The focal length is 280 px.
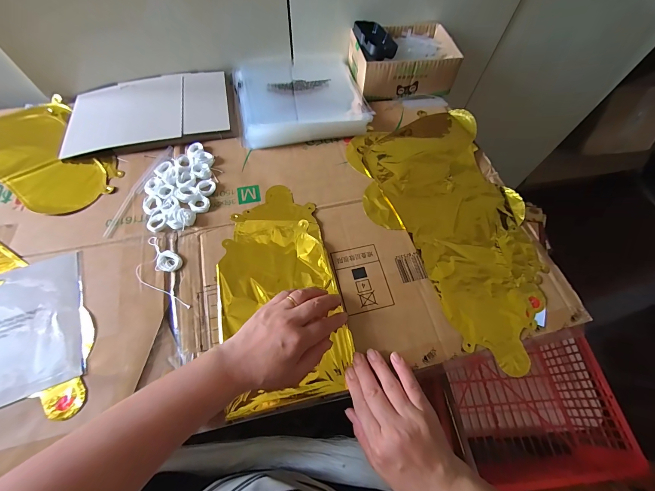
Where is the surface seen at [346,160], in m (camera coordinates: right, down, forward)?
(0.032, -0.144, 0.480)

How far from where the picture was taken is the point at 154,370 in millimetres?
329

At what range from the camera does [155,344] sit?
339 millimetres

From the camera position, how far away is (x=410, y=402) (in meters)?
0.29

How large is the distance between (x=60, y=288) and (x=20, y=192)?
0.660ft

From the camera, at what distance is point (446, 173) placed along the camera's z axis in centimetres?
45.5

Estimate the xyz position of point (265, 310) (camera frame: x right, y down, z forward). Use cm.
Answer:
(-7.1, 7.4, 32.4)

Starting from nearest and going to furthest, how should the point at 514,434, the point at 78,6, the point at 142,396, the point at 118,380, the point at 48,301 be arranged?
the point at 142,396
the point at 118,380
the point at 48,301
the point at 78,6
the point at 514,434

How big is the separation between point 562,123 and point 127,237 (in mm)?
1362

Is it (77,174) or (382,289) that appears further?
(77,174)

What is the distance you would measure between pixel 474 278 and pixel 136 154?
57.2cm

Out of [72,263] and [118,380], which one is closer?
[118,380]

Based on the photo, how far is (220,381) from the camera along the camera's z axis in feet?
0.89

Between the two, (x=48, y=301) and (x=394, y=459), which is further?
(x=48, y=301)

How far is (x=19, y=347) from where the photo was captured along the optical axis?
1.075 feet

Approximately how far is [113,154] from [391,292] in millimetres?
508

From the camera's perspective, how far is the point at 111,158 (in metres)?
0.47

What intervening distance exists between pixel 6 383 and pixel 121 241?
0.621 feet

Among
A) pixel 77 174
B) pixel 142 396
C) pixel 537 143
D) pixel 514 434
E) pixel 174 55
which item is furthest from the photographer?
pixel 537 143

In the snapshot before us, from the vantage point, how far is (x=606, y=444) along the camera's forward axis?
0.58m

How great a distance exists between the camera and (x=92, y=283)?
36.8 cm

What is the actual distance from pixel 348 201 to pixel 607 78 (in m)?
1.05

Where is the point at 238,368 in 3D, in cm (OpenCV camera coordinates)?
(-8.8, 12.2, 28.1)
